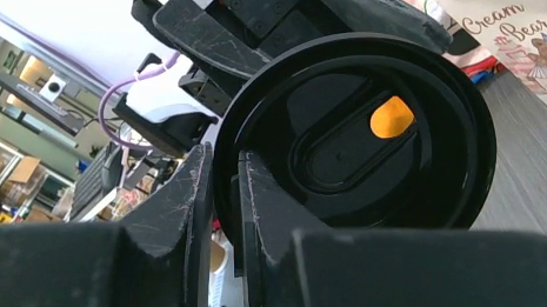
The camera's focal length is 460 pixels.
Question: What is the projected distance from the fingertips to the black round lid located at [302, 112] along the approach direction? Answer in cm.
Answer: 1.2 cm

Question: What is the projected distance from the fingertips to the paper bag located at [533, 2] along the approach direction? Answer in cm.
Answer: 27.8 cm

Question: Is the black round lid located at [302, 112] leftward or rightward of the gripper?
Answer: right

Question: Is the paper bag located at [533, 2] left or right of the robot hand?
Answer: right

